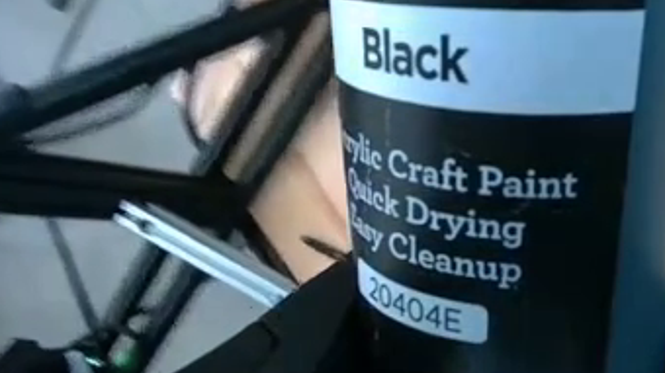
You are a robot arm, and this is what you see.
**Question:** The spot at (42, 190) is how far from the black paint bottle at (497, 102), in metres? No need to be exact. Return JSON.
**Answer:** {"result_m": 0.44}

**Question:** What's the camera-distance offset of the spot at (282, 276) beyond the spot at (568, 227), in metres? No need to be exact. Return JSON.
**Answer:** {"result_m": 0.45}

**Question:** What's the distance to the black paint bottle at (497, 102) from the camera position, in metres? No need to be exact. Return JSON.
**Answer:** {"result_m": 0.06}

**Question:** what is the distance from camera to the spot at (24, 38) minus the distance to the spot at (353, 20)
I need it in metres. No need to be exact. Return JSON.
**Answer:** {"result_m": 2.82}

